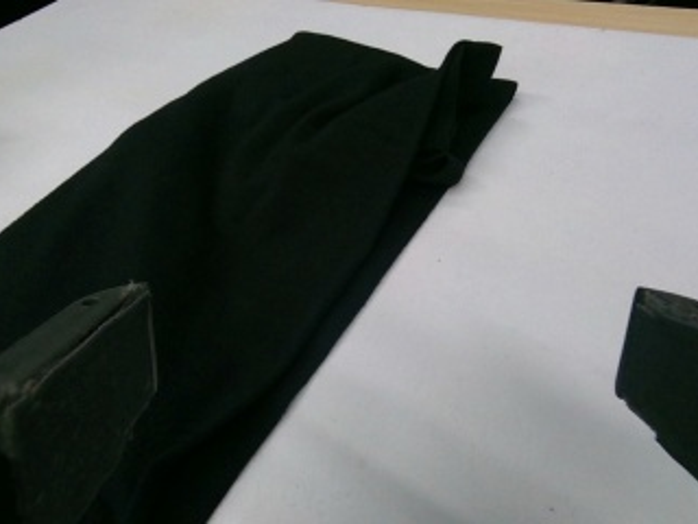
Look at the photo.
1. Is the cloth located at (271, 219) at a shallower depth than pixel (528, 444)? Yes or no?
No.
